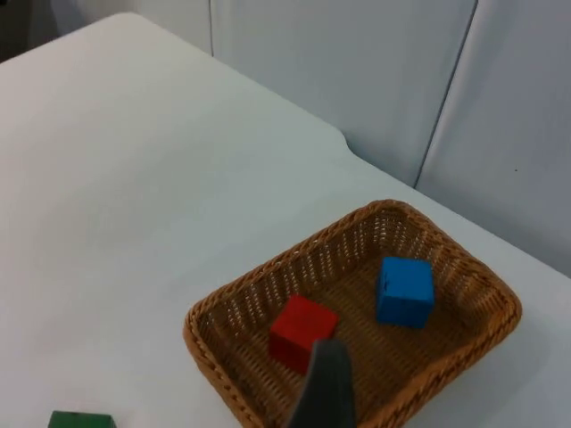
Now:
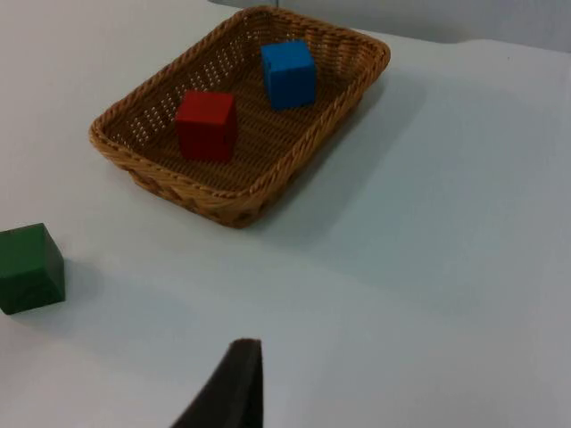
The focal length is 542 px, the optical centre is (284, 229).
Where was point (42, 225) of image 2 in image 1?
[109, 417]
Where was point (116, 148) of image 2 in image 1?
[203, 353]
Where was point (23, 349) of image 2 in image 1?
out of view
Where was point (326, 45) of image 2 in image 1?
[454, 269]
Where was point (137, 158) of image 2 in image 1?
[219, 372]
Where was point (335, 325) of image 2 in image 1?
out of view
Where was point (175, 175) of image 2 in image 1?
[248, 412]
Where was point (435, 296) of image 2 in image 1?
out of view
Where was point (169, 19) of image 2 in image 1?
[306, 162]
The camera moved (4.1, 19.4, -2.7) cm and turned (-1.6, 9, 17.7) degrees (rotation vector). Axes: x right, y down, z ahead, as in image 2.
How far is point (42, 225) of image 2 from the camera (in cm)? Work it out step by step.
Same point in image 1: (109, 417)
Lens distortion: small
With the camera's turn undone = (109, 417) rotated by (1.6, -9, -17.7) degrees = (81, 470)
Disparity in y = 470 - 225 = 245 px
Pixels from centre = 470 - 229 = 241 px
Depth = (focal length * move down - pixels from centre * move ahead) / disparity = (542 * 19.4 - 241 * (-2.7)) / 245 = (10514.8 - (-650.7)) / 245 = 11165.5 / 245 = 45.6 cm
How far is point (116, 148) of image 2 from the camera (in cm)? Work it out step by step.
Same point in image 1: (203, 353)
Lens distortion: small
With the camera's turn undone = (203, 353) rotated by (1.6, -9, -17.7) degrees = (156, 373)
Disparity in y = 373 - 148 = 225 px
Pixels from centre = 373 - 229 = 144 px
Depth = (focal length * move down - pixels from centre * move ahead) / disparity = (542 * 19.4 - 144 * (-2.7)) / 225 = (10514.8 - (-388.8)) / 225 = 10903.6 / 225 = 48.5 cm
